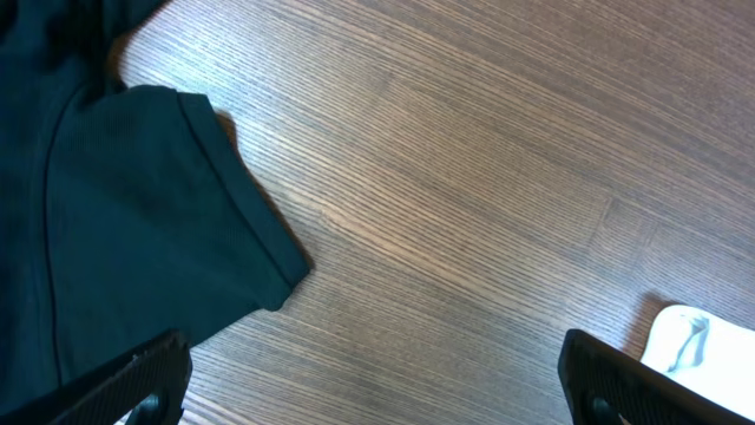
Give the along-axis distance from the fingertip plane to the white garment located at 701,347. 12.2 cm.
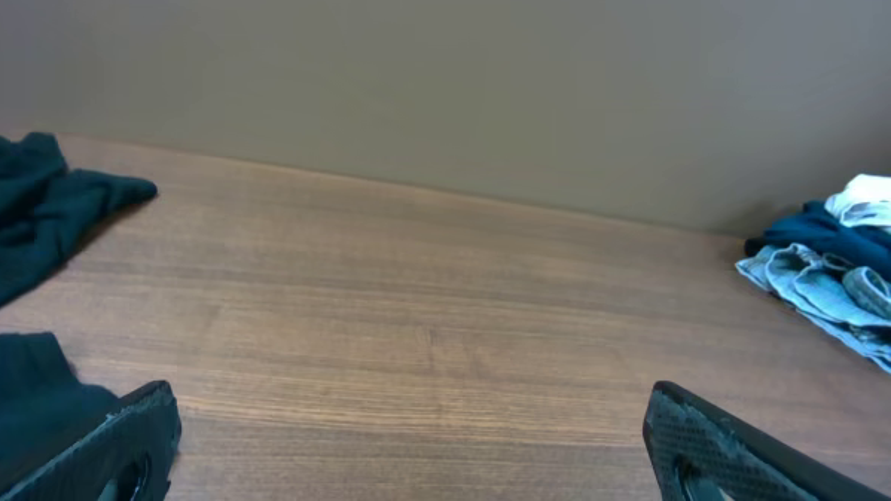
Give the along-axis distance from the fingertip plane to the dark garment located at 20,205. 28.9 cm.
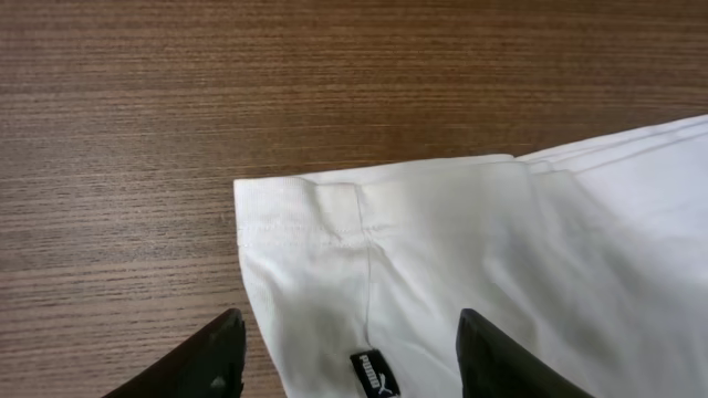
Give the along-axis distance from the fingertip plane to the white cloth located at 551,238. 5.5 cm.
